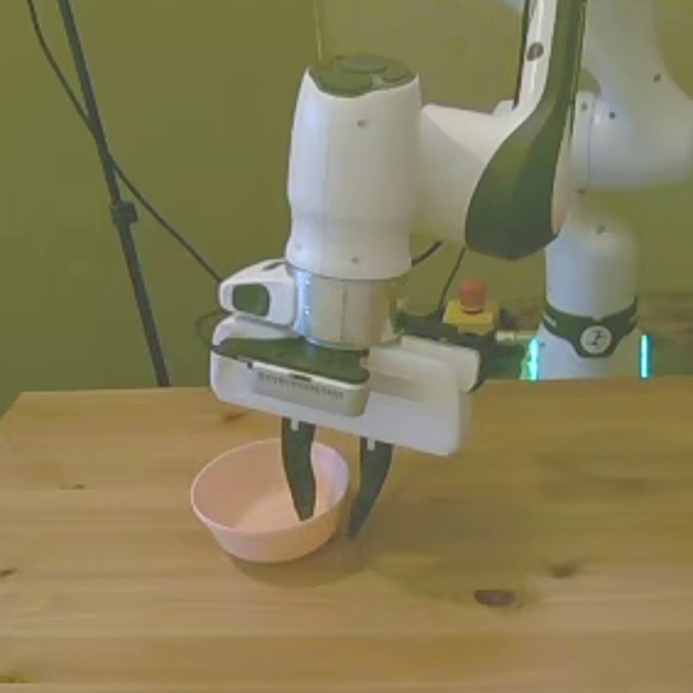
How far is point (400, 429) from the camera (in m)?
0.701
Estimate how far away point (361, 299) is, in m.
0.647
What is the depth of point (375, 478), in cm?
73.4
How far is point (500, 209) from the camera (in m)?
0.662
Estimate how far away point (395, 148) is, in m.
0.610
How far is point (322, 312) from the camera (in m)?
0.651
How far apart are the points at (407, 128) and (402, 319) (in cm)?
13.0
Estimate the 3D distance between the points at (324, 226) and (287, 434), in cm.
18.1
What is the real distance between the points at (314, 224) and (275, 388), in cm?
14.1
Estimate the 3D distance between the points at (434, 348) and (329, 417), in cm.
9.9
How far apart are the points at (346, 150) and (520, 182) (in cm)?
12.4
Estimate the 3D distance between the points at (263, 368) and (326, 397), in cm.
5.3
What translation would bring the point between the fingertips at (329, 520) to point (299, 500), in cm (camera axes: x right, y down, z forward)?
-2.2, -1.6, -1.3
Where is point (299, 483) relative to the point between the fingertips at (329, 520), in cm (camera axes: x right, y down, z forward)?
-2.0, -3.0, -2.0
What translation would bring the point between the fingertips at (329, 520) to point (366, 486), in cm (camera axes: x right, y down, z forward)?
3.3, -2.9, -3.9
